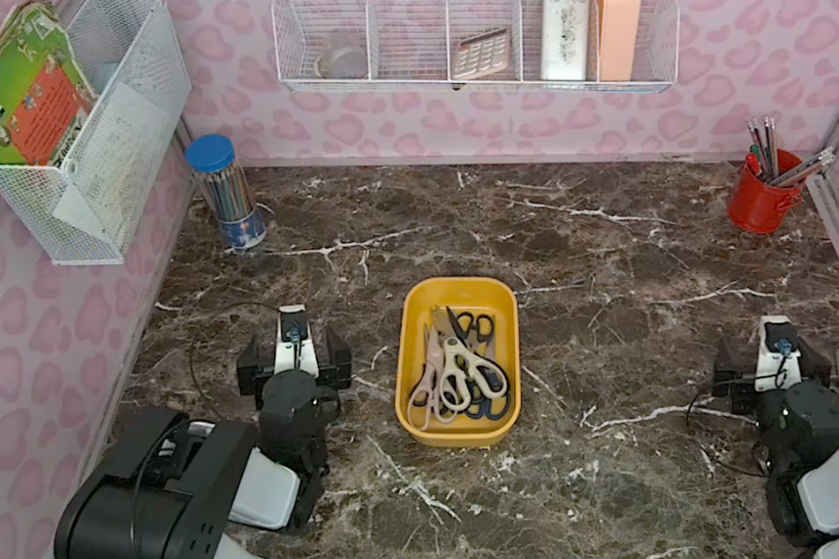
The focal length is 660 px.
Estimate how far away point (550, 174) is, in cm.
121.8
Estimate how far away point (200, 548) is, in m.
0.466
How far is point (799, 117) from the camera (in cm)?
121.2
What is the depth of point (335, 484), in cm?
86.3
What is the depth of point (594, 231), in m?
1.124
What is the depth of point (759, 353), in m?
0.812
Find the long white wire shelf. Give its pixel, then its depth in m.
(393, 18), 1.020 m
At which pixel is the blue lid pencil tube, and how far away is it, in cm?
(243, 223), 108.1 cm
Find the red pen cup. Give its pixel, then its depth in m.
(758, 202), 1.107 m
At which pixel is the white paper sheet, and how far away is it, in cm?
(109, 179), 83.9 cm
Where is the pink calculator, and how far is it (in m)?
(481, 54), 0.960 m
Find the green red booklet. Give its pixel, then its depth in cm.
(25, 94), 73.0 cm
